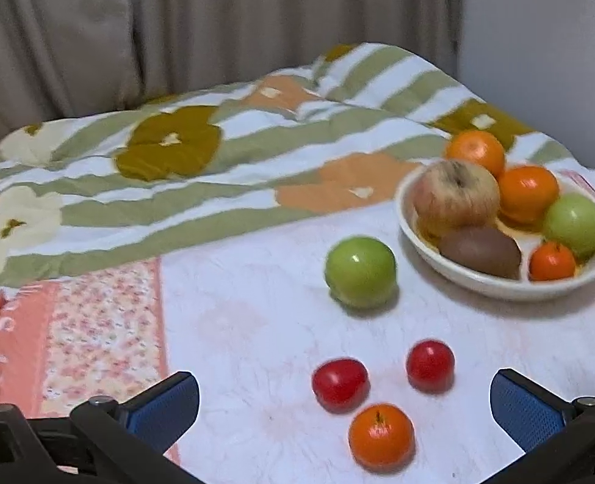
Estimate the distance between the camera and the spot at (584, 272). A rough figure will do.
Approx. 32 cm.
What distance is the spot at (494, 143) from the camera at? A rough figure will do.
Approx. 39 cm.
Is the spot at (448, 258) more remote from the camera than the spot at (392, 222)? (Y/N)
N.
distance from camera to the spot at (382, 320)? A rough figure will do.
Approx. 32 cm.
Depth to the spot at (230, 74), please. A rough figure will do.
Approx. 136 cm.
